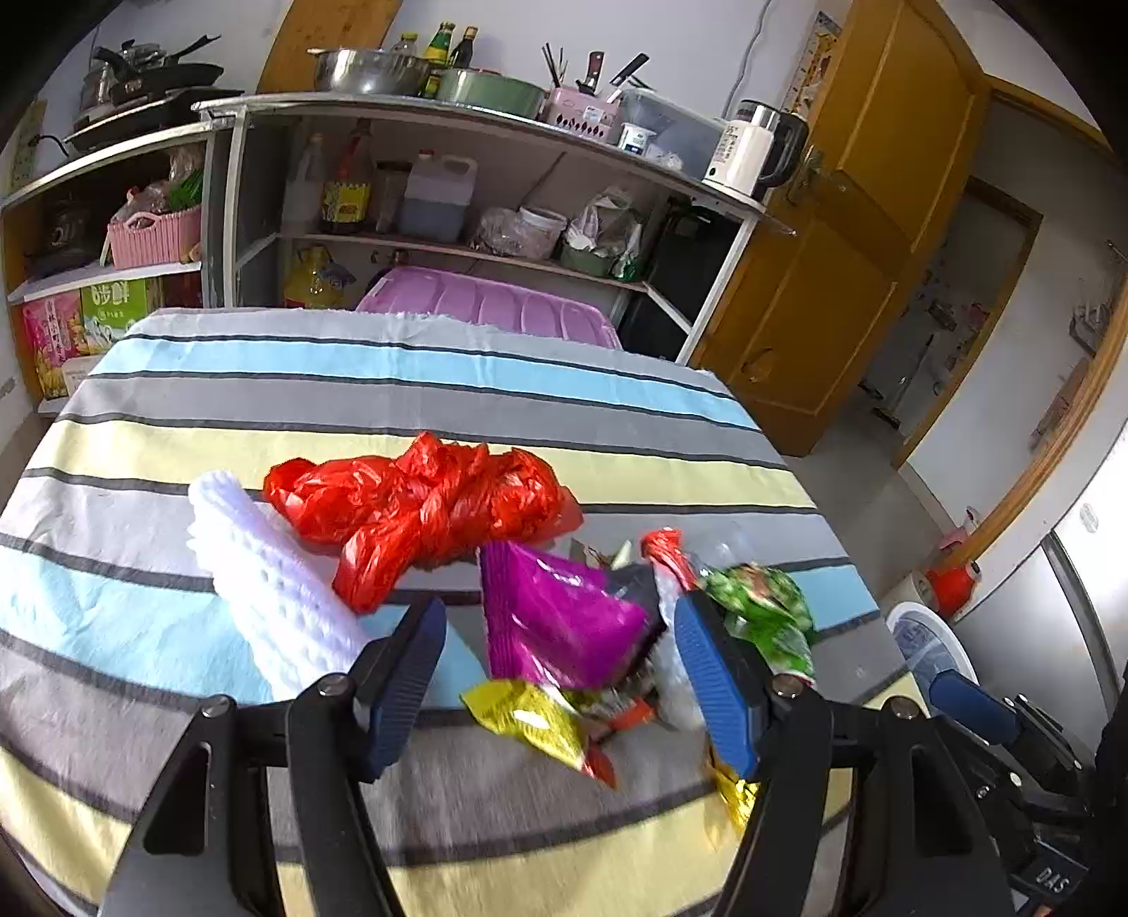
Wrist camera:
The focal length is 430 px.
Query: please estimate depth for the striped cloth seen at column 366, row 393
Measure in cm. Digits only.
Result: 24.6
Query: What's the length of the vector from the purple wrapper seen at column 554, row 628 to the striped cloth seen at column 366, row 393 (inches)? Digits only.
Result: 7.7
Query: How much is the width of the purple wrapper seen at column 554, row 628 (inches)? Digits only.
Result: 2.0
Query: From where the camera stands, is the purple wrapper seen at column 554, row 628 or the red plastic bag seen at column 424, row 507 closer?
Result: purple wrapper
